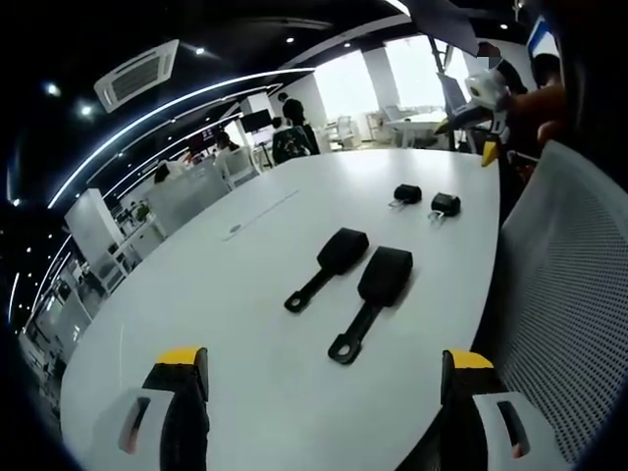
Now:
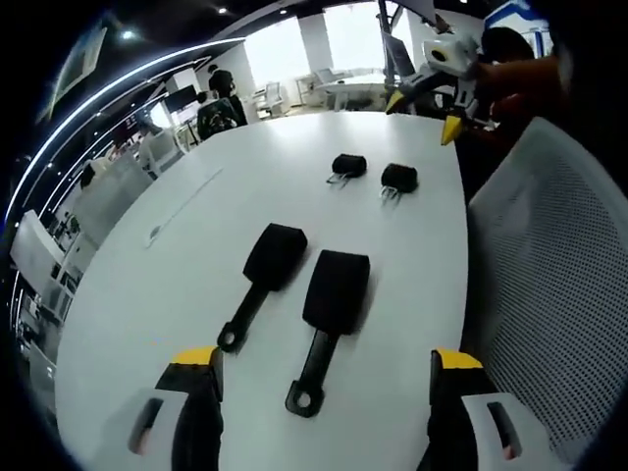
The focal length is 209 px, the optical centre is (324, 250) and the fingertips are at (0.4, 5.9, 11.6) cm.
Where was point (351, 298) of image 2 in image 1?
[396, 280]
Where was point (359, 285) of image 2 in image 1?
[403, 271]
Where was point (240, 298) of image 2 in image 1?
[310, 277]
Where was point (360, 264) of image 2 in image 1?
[406, 258]
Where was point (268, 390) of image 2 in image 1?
[315, 341]
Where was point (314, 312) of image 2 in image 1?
[366, 287]
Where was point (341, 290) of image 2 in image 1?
[389, 273]
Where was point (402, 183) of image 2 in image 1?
[448, 209]
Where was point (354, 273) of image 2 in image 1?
[400, 263]
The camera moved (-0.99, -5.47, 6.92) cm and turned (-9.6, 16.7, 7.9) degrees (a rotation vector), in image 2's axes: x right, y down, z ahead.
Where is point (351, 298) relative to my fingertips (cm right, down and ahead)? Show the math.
Match in image 1: (396, 280)
Lens distortion: small
With the camera's turn undone = (396, 280) rotated by (9.6, -16.7, -7.9) degrees = (333, 238)
Parallax in y = 238 - 298 = -60 px
Pixels from centre = 238 - 250 = -12 px
Depth = (focal length × move down - pixels from centre × move ahead) / parallax = (209 × (-5.47) - (-12) × 6.92) / (-60) = (-1143.23 - (-83.04)) / (-60) = -1060.19 / (-60) = 17.7 cm
Right of the camera ≈ 2.4 cm
Down from the camera ≈ 4.2 cm
Offset = (right, down, depth) - fingertips = (2.4, 4.2, 17.7) - (0.4, 5.9, 11.6) = (2.0, -1.7, 6.1) cm
Is that point where the fingertips would close? no
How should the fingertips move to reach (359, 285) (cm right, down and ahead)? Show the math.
Match in image 1: (403, 271)
Lens distortion: small
With the camera's turn undone = (403, 271) rotated by (9.6, -16.7, -7.9) degrees = (338, 229)
Parallax in y = 229 - 285 = -56 px
Pixels from centre = 229 - 250 = -21 px
Depth = (focal length × move down - pixels from centre × move ahead) / parallax = (209 × (-5.47) - (-21) × 6.92) / (-56) = (-1143.23 - (-145.32)) / (-56) = -997.91 / (-56) = 17.8 cm
Right of the camera = (x - centre x) × depth / focal length = (359 - 324) × 17.8 / 209 = 3.0 cm
Down from the camera = (y - centre y) × depth / focal length = (285 - 250) × 17.8 / 209 = 3.0 cm
Offset = (right, down, depth) - fingertips = (3.0, 3.0, 17.8) - (0.4, 5.9, 11.6) = (2.6, -2.9, 6.2) cm
Is that point where the fingertips would close? no
